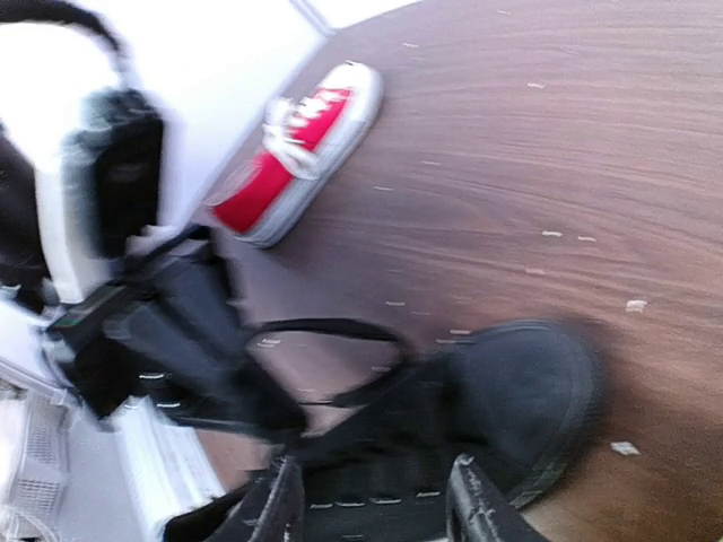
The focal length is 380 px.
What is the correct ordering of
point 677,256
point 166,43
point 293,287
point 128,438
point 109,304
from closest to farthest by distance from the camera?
point 109,304 < point 677,256 < point 293,287 < point 128,438 < point 166,43

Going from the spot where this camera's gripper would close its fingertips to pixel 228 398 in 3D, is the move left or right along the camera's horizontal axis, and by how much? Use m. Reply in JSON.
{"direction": "left", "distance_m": 0.049}

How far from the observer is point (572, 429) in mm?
116

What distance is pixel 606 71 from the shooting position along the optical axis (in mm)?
230

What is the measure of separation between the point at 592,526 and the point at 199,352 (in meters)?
0.176

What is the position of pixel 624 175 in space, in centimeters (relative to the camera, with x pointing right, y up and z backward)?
(15.3, 5.5, -18.8)

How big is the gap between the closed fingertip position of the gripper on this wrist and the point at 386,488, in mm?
58

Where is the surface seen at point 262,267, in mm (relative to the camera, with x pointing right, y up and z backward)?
(-108, 2, -388)

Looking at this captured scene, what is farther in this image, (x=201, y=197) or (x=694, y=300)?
(x=201, y=197)

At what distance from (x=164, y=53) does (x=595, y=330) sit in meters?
0.812

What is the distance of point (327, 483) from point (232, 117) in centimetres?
75.6

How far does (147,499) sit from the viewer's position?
314 mm

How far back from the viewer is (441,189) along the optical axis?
0.280 meters

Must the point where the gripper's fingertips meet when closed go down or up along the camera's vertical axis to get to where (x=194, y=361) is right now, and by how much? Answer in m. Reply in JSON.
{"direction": "up", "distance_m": 0.022}

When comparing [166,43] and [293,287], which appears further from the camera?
[166,43]

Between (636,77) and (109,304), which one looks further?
(636,77)

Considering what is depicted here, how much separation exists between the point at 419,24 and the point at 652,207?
1.505ft

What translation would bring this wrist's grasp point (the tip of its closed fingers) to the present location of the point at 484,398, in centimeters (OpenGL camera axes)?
(4.4, 0.4, -4.9)

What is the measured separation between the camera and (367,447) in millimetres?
155

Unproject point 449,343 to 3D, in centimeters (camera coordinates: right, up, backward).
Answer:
(4.7, -4.3, -21.3)

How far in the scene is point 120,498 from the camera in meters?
0.349

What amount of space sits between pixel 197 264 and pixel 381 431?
106 millimetres

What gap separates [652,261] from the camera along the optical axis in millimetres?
158

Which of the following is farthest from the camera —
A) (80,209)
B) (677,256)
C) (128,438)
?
(128,438)

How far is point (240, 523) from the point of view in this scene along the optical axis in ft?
0.198

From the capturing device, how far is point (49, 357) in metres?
0.110
